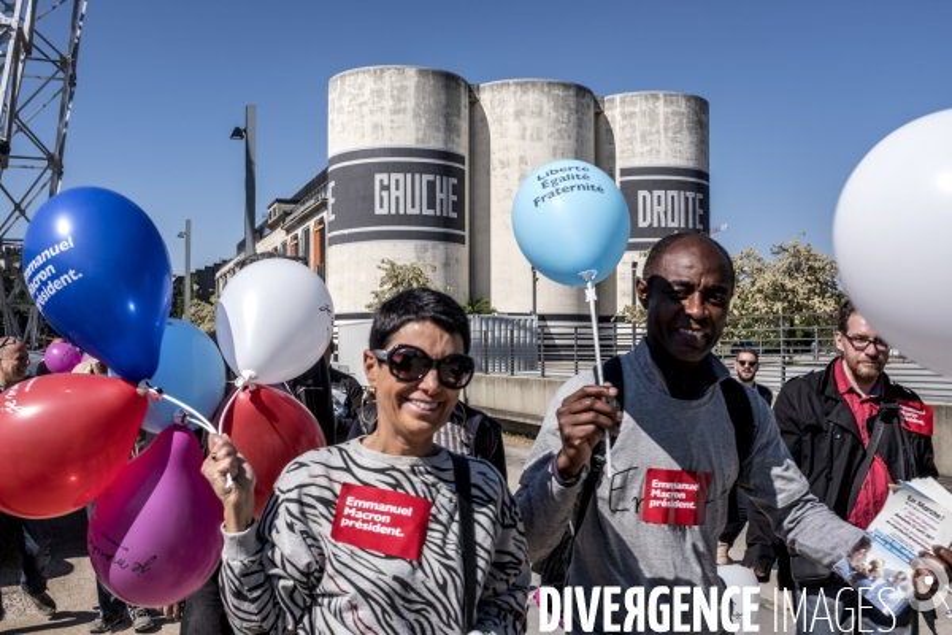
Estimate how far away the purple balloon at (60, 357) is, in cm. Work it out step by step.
Opposite edges: (43, 357), (82, 357)
True size ≈ 35.6 cm
Size in pixels = 82 − 43 = 39 px
Focal length ≈ 830 px
Distance = focal length × true size ÷ size in pixels = 830 × 35.6 ÷ 39 = 757.6 cm
